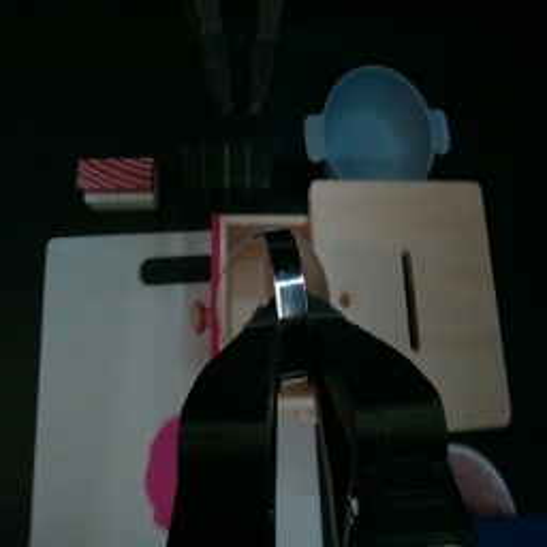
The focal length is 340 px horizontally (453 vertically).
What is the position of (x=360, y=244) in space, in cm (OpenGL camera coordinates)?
(6.8, 1.7, -26.4)

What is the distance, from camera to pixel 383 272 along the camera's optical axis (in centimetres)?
26.1

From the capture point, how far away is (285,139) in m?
0.395

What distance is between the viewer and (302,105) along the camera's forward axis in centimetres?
40.5

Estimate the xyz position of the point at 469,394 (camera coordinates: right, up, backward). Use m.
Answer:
(0.149, -0.069, -0.252)

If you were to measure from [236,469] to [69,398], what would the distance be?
12.86 inches

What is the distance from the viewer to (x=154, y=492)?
0.317 m

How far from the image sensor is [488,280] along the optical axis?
0.268m

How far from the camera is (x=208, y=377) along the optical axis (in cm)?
8.3

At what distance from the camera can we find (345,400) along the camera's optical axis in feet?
0.268

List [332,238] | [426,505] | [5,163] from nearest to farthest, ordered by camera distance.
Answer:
1. [426,505]
2. [332,238]
3. [5,163]

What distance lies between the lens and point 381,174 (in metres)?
0.389

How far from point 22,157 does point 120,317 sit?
0.180 metres

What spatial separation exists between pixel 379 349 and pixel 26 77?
467 millimetres

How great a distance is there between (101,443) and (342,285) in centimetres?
25.7

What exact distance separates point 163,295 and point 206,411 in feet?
0.965

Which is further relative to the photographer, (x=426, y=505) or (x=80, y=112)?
(x=80, y=112)

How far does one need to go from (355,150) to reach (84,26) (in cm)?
34.5

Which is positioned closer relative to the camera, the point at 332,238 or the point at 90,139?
the point at 332,238

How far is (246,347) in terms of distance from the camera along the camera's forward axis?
98mm

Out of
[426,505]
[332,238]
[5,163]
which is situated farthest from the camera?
[5,163]

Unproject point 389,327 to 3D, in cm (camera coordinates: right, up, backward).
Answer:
(8.9, -3.1, -25.4)

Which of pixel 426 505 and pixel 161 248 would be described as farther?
pixel 161 248
